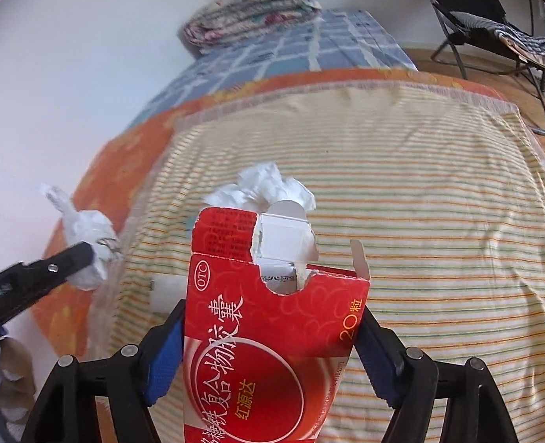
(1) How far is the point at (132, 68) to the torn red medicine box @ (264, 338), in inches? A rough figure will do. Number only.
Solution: 46
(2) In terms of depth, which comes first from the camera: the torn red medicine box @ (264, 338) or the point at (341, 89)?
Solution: torn red medicine box @ (264, 338)
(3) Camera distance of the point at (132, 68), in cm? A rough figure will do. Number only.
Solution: 77
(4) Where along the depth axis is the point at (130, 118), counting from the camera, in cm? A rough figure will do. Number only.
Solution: 82
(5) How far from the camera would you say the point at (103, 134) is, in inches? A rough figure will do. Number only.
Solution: 28
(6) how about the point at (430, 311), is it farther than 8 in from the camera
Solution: No.
